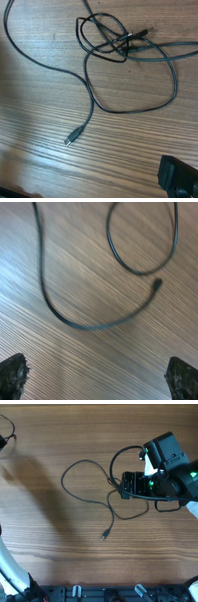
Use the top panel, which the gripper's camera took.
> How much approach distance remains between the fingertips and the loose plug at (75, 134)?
That'd be 208 mm.
